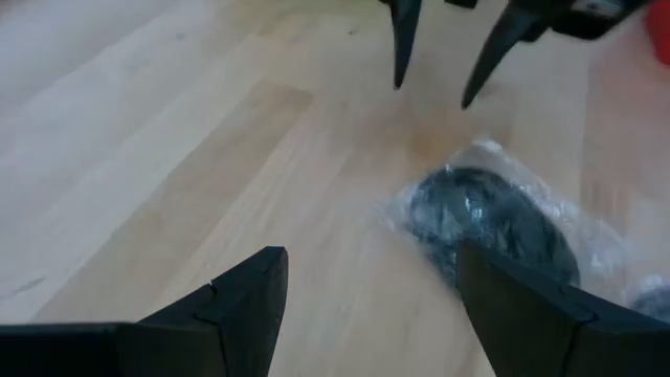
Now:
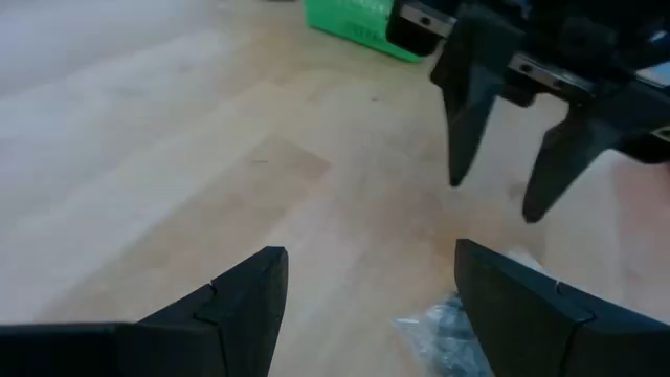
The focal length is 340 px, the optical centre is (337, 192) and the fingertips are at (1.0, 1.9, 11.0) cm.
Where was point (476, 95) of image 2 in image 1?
[405, 5]
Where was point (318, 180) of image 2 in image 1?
[304, 111]
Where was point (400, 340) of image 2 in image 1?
[380, 217]
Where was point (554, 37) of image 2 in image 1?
out of view
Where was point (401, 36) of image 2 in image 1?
out of view
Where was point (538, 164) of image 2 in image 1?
[480, 58]
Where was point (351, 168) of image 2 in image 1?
[331, 96]
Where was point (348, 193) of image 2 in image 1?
[330, 117]
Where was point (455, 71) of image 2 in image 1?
out of view
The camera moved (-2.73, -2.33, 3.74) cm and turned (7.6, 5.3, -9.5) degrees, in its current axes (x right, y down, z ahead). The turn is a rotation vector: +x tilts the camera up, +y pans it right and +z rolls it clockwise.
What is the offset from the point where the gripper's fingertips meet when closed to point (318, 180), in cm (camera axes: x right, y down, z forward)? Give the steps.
In image 1: (304, 111)
Lens distortion: small
Corrected for the turn = (304, 111) rotated by (-7.6, -5.3, 9.5) degrees = (283, 150)
Shift in x = 283 - 318 = -35 px
Pixels from centre = 283 - 337 = -54 px
Depth = (focal length × move right - pixels from centre × move ahead) / shift = (340 × (-2.73) - (-54) × 3.74) / (-35) = (-928.2 - (-201.96)) / (-35) = -726.24 / (-35) = 20.7 cm
Right of the camera = (x - centre x) × depth / focal length = (318 - 337) × 20.7 / 340 = -1.2 cm
Down from the camera = (y - centre y) × depth / focal length = (180 - 192) × 20.7 / 340 = -0.7 cm
From the fingertips = (right, down, depth) - fingertips = (-1.2, -0.7, 20.7) - (1.0, 1.9, 11.0) = (-2.2, -2.6, 9.7) cm
Between the fingers? no
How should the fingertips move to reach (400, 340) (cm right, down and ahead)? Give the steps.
In image 1: (380, 217)
Lens distortion: small
Corrected for the turn = (380, 217) rotated by (-7.6, -5.3, 9.5) degrees = (340, 267)
Shift in y = 267 - 340 = -73 px
Pixels from centre = 267 - 192 = 75 px
Depth = (focal length × move down - pixels from centre × move ahead) / shift = (340 × (-2.33) - 75 × 3.74) / (-73) = (-792.2 - 280.5) / (-73) = -1072.7 / (-73) = 14.7 cm
Right of the camera = (x - centre x) × depth / focal length = (400 - 337) × 14.7 / 340 = 2.7 cm
Down from the camera = (y - centre y) × depth / focal length = (340 - 192) × 14.7 / 340 = 6.4 cm
From the fingertips = (right, down, depth) - fingertips = (2.7, 6.4, 14.7) - (1.0, 1.9, 11.0) = (1.7, 4.5, 3.7) cm
Between the fingers? no
